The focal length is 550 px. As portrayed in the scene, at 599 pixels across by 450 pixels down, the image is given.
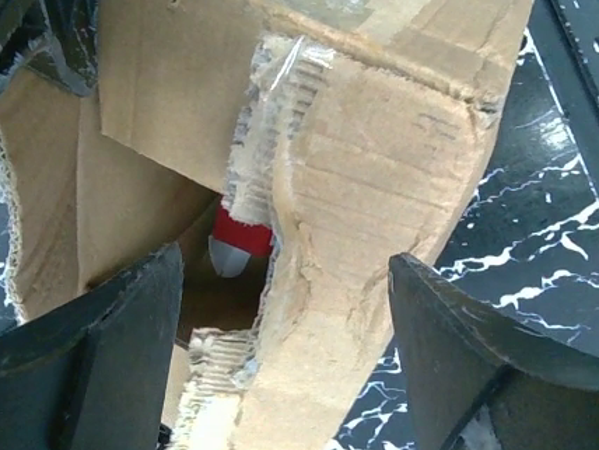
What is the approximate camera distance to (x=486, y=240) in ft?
1.277

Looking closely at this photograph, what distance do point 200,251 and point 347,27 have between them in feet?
0.868

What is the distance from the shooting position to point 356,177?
6.64 inches

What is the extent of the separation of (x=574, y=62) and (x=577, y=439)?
0.316m

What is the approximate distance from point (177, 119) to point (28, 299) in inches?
3.23

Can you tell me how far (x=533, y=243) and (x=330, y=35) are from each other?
278 millimetres

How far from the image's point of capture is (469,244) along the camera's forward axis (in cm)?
39.5

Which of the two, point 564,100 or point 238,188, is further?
point 564,100

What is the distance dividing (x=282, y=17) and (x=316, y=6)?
15mm

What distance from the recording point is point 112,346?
3.99 inches

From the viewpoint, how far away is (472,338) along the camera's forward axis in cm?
10.1

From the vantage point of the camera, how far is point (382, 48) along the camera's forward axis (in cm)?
15.5

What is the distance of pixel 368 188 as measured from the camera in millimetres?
170

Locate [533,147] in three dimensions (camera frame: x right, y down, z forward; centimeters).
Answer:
(15.3, -5.0, 35.3)

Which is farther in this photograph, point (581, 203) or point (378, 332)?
point (581, 203)

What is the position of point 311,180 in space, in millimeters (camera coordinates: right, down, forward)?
(4, -14, 172)

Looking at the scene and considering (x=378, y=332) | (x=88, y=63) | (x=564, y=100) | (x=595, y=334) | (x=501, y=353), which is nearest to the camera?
(x=501, y=353)

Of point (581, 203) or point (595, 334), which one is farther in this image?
point (595, 334)

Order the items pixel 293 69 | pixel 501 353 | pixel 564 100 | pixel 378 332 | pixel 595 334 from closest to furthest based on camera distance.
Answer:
pixel 501 353
pixel 293 69
pixel 378 332
pixel 564 100
pixel 595 334

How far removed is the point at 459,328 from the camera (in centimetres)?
10.7

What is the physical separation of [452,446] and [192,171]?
13.7cm

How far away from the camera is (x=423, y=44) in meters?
0.166

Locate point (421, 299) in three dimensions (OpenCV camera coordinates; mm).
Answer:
(30, 18, 133)
